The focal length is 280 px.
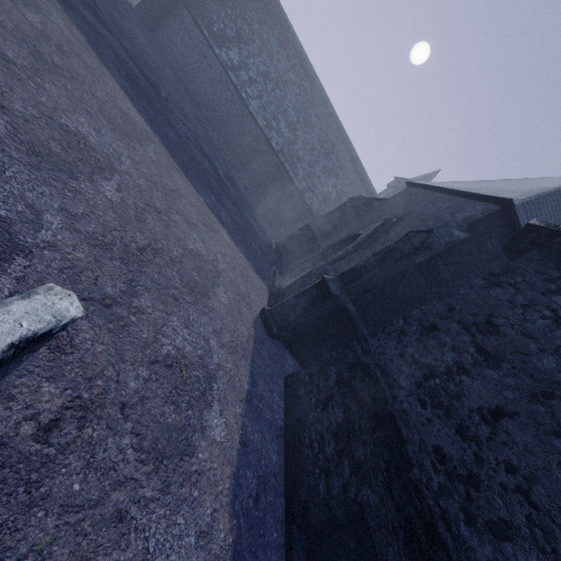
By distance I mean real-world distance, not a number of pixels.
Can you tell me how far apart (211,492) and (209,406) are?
1.18 meters

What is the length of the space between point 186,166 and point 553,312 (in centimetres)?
1077

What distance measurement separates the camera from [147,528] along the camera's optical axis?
2895mm

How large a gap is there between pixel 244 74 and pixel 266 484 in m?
23.3

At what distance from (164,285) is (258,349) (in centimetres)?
316

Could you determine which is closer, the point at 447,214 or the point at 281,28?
the point at 447,214

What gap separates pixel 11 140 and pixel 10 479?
430 centimetres

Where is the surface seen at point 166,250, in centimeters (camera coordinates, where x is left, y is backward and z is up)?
(245, -601, 65)

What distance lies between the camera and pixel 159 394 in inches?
153

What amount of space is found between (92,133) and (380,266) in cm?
742

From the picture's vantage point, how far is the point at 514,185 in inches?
409

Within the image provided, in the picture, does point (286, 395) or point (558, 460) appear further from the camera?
point (286, 395)

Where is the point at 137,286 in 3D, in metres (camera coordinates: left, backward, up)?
(2.37, -4.64, -0.09)

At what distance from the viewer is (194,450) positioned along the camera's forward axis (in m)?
3.91

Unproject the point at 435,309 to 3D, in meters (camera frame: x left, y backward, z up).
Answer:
(-3.66, -6.64, -0.70)

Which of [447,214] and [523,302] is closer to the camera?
[523,302]

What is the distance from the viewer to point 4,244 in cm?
314

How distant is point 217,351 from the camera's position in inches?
225

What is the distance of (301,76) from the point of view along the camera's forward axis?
76.1 feet

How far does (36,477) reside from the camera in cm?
236

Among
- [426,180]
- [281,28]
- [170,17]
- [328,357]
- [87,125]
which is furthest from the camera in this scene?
[426,180]

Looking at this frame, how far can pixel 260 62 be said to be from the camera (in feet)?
67.7

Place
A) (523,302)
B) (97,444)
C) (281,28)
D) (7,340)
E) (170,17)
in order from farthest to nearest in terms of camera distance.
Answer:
(281,28) > (170,17) > (523,302) > (97,444) > (7,340)
